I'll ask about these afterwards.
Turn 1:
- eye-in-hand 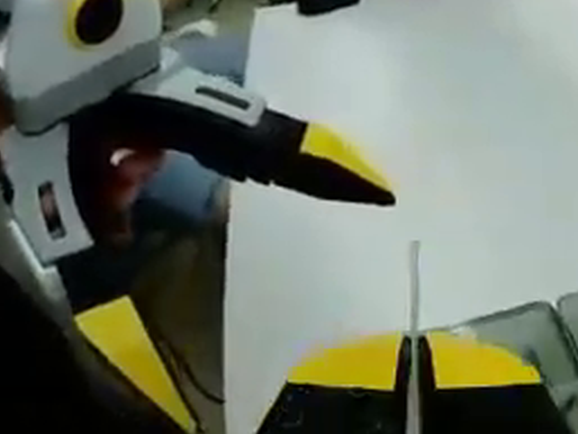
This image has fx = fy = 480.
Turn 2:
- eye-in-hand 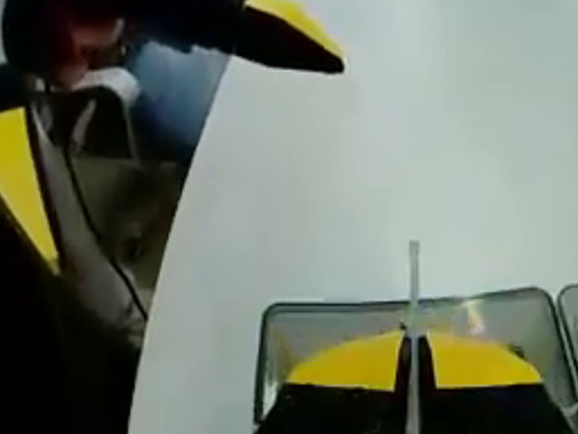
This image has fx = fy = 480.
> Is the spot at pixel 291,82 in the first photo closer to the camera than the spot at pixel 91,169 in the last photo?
yes
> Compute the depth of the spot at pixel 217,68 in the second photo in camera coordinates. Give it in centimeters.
80.5 cm
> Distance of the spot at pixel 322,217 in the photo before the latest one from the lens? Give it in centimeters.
38.0 cm
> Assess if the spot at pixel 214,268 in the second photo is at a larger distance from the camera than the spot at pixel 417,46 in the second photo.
no
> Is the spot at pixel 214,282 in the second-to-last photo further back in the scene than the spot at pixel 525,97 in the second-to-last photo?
yes
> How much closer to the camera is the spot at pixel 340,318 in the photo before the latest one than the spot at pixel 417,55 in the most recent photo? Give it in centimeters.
6.2 cm
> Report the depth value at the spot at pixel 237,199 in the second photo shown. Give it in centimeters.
30.2 cm
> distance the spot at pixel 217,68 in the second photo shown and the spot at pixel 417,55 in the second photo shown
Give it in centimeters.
50.8 cm
